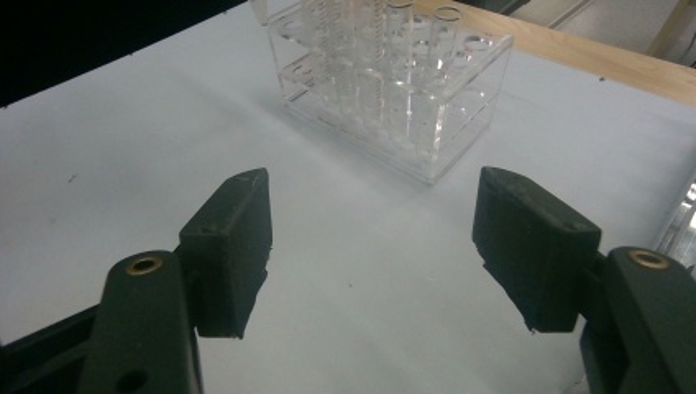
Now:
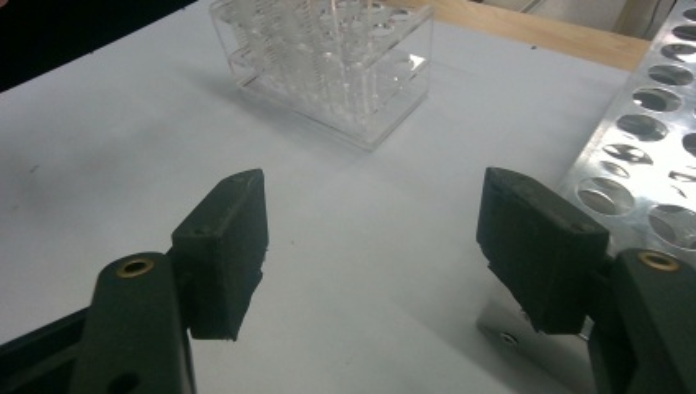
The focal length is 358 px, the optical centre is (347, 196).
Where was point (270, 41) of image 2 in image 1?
[329, 60]
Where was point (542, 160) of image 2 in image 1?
[621, 209]
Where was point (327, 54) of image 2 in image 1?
[398, 83]
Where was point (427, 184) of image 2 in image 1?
hidden
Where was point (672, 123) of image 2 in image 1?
out of view
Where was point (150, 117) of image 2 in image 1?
[192, 129]
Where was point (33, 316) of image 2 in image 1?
hidden
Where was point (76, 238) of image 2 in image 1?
[114, 261]
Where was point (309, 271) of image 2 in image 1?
[368, 320]
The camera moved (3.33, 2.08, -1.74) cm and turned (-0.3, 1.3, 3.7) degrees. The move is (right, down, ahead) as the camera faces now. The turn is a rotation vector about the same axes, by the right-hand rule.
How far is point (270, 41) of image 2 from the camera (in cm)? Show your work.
In image 1: (329, 60)
Lens distortion: small
Corrected for the turn = (329, 60) rotated by (0.3, -1.3, -3.7) degrees = (312, 59)
Parallax in x = 312 − 270 = 42 px
Pixels from centre = 312 − 347 = -35 px
Depth = (focal length × move right − pixels from centre × move ahead) / parallax = (358 × 3.33 − (-35) × (-1.74)) / 42 = (1192.14 − 60.9) / 42 = 1131.24 / 42 = 26.9 cm
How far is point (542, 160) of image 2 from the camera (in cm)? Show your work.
In image 1: (621, 209)
Lens distortion: small
Corrected for the turn = (621, 209) rotated by (0.3, -1.3, -3.7) degrees = (609, 190)
Parallax in x = 609 − 542 = 67 px
Pixels from centre = 609 − 347 = 262 px
Depth = (focal length × move right − pixels from centre × move ahead) / parallax = (358 × 3.33 − 262 × (-1.74)) / 67 = (1192.14 − (-455.88)) / 67 = 1648.02 / 67 = 24.6 cm
